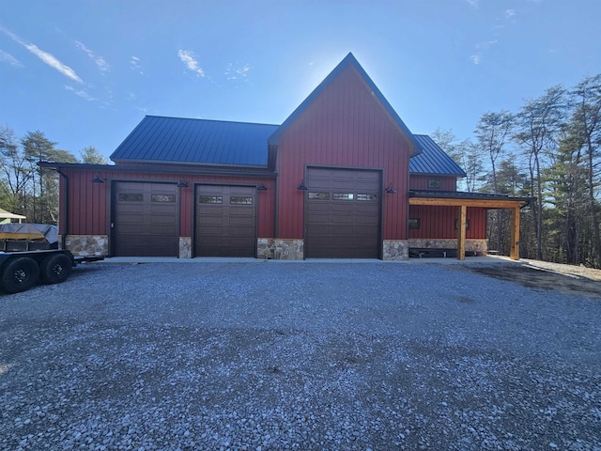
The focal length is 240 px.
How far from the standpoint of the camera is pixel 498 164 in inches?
797

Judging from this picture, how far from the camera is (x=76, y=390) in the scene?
2059 millimetres

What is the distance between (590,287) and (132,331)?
10114mm

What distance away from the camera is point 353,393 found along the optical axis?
2.08m

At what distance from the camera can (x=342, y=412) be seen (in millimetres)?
1847

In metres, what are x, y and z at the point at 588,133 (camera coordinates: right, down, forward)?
(17.21, -5.47, 14.52)

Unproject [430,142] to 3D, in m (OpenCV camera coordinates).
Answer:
(8.31, -5.31, 15.52)

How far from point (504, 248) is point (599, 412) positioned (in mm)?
25656

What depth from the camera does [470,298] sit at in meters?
5.04

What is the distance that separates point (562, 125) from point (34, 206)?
43013 mm

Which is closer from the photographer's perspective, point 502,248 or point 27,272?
point 27,272

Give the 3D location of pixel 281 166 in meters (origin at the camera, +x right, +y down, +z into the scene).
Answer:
(-0.73, -2.23, 9.25)

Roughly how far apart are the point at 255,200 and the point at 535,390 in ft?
28.9

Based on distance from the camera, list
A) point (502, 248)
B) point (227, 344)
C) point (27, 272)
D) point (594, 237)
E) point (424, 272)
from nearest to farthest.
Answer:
point (227, 344), point (27, 272), point (424, 272), point (594, 237), point (502, 248)

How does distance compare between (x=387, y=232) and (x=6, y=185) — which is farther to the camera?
(x=6, y=185)

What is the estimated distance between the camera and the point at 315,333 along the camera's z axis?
3.24m

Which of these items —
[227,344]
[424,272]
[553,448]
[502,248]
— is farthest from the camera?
[502,248]

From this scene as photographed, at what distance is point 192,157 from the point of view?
11.4 meters

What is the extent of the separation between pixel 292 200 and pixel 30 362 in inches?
301

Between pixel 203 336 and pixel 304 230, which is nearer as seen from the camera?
pixel 203 336

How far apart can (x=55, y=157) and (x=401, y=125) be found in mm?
28934

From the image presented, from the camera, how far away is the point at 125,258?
898 centimetres

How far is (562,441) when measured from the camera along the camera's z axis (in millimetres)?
1622
